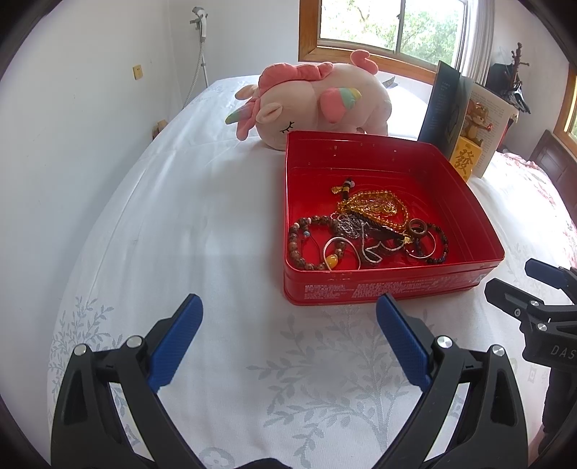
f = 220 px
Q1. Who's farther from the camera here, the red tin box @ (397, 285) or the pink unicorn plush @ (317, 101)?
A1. the pink unicorn plush

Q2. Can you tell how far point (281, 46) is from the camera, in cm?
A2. 117.6 centimetres

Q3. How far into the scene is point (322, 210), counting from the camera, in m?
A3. 0.287 metres

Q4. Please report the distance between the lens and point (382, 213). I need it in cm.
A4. 28.4 centimetres

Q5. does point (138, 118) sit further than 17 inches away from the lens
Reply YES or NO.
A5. YES

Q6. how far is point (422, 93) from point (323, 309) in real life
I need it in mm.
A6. 2134 millimetres

